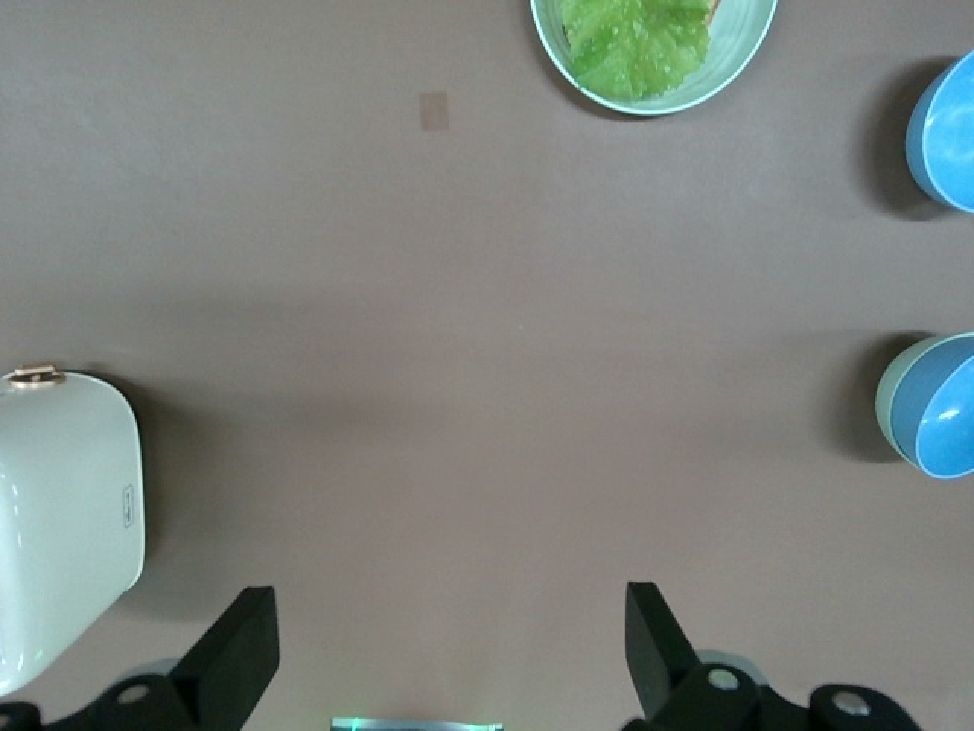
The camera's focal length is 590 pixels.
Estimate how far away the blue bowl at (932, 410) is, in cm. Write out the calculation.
Physical size ≈ 12.2 cm
Opposite edges: (931, 340), (931, 475)
Size in pixels = 475 - 340 = 135 px
Depth = focal length × physical size / size in pixels = 590 × 12.2 / 135 = 53.3 cm
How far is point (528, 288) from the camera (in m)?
0.539
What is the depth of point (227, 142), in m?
0.501
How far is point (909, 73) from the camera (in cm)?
49.9
